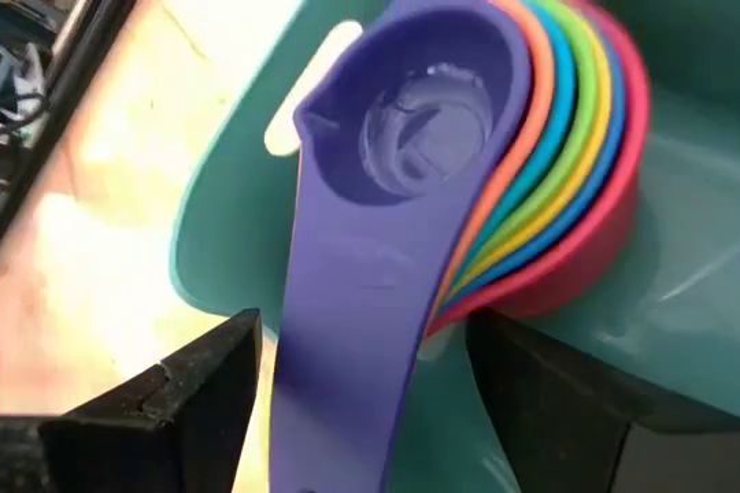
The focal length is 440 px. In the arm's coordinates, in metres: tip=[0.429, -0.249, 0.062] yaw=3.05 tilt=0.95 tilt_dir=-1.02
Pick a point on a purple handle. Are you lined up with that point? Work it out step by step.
Purple handle: pixel (339, 344)
Going straight down, the gripper lands at: (361, 322)
Gap right in the picture ≈ 0.005 m (measured in the arm's xy plane; from this camera angle, the point appears left of the landing spot)
Gap up in the picture ≈ -0.008 m
Picture right, in the arm's axes = (cos(yaw), sin(yaw)) = (cos(3.05), sin(3.05)) = (-0.996, 0.091)
Picture up, in the arm's axes = (-sin(yaw), cos(yaw)) = (-0.091, -0.996)
Move = gap right × picture right + gap up × picture up = 0.005 × (-0.996, 0.091) + (-0.008) × (-0.091, -0.996) = (-0.004, 0.008) m
Goal = tip + move = (0.429, -0.249) + (-0.004, 0.008) = (0.425, -0.241) m
Distance to move = √((-0.004)² + 0.008²) = 0.009 m
Lined up (within 0.02 m)? 0.009 < 0.02, so yes
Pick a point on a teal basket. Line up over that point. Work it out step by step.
Teal basket: pixel (224, 233)
Going straight down, the gripper lands at: (361, 322)
Gap right in the picture ≈ -0.048 m
Gap up in the picture ≈ 0.034 m
Picture right, in the arm's axes = (cos(yaw), sin(yaw)) = (cos(3.05), sin(3.05)) = (-0.996, 0.091)
Picture up, in the arm's axes = (-sin(yaw), cos(yaw)) = (-0.091, -0.996)
Move = gap right × picture right + gap up × picture up = -0.048 × (-0.996, 0.091) + 0.034 × (-0.091, -0.996) = (0.045, -0.038) m
Goal = tip + move = (0.429, -0.249) + (0.045, -0.038) = (0.474, -0.287) m
Distance to move = √(0.045² + (-0.038)²) = 0.059 m
Lined up before the move (within 0.02 m)? 0.059 ≥ 0.02, so no
